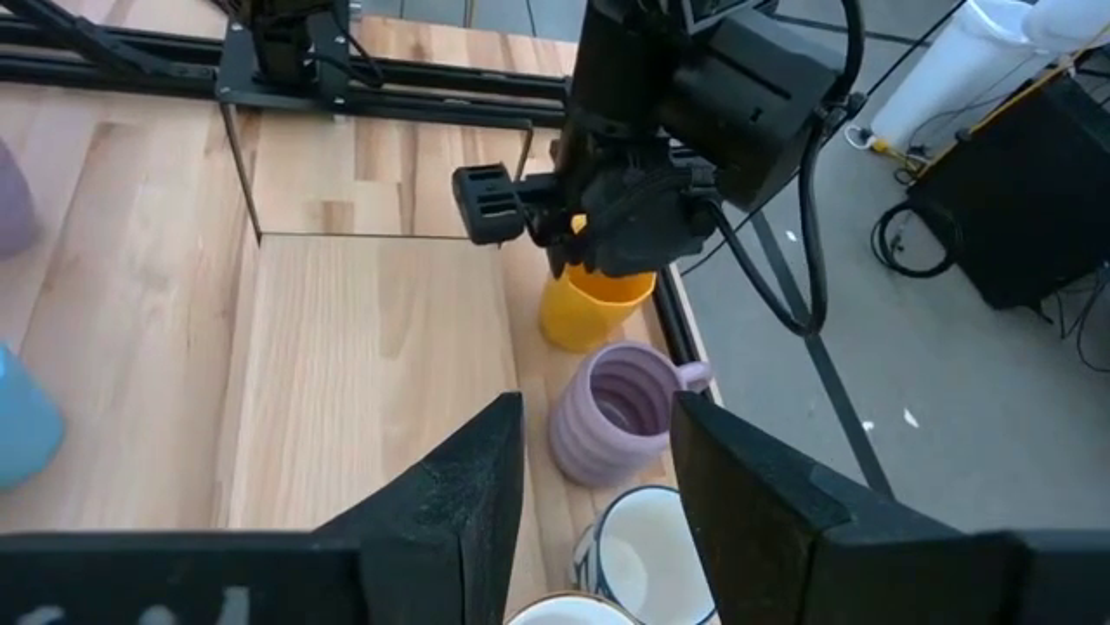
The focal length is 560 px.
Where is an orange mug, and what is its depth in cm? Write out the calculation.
Location: (597, 311)
Opposite edges: (542, 304), (631, 315)
Apparent span = sqrt((631 - 542)^2 + (315 - 304)^2) = 90 px
Physical span ≈ 8.0 cm
Distance = focal length * physical span / apparent span = 560 * 8.0 / 90 = 49.8 cm
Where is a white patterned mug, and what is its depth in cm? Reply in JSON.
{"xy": [651, 539], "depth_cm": 39.7}
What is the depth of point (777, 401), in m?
1.610
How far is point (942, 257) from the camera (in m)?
2.093
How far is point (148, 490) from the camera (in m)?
0.385
